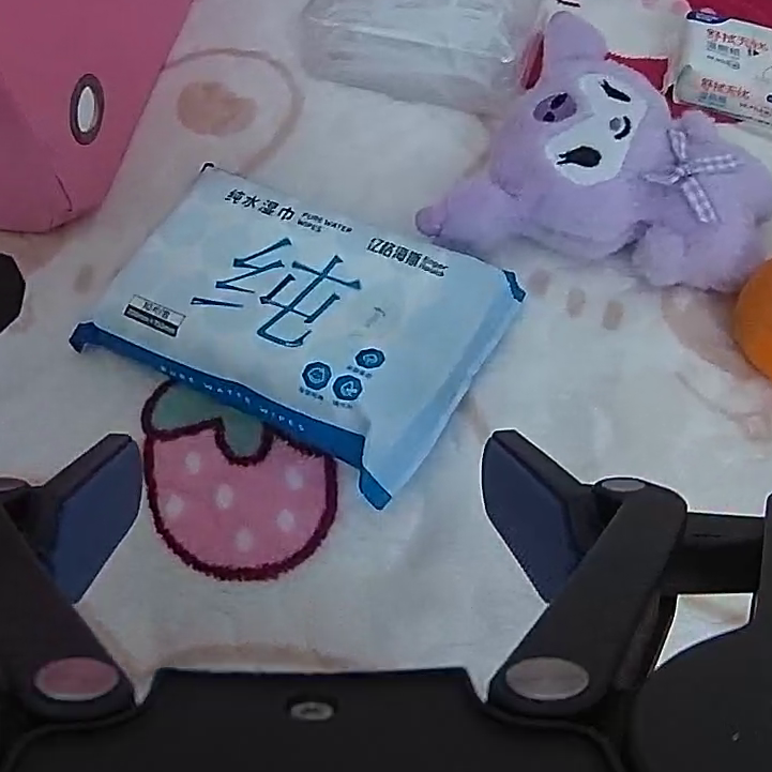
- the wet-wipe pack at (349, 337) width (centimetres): 7.1
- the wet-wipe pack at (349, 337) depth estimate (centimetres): 23.0
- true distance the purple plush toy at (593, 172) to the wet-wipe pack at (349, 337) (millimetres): 94
